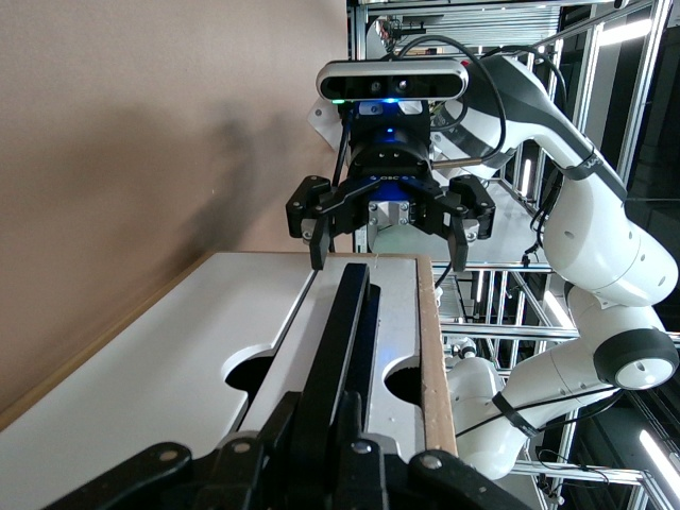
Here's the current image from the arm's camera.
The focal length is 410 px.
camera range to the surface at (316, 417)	14.3 cm.
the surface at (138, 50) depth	28.5 cm.
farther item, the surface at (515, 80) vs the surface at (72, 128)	The surface at (515, 80).
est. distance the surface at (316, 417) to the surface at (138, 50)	28.0 cm.
